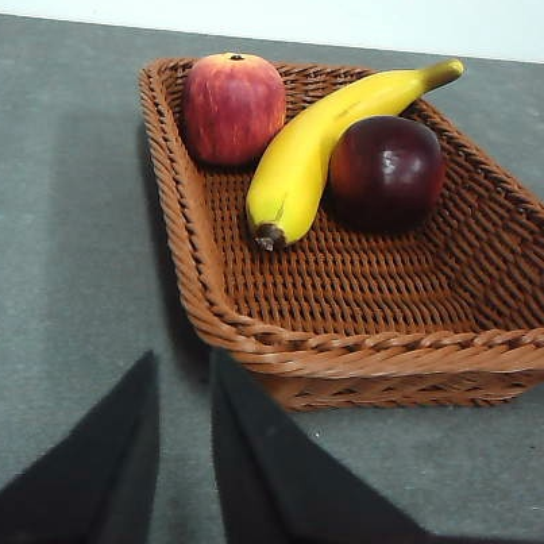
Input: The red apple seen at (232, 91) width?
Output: 66mm
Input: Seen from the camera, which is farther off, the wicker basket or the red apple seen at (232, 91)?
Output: The red apple
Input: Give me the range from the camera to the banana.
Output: 330mm
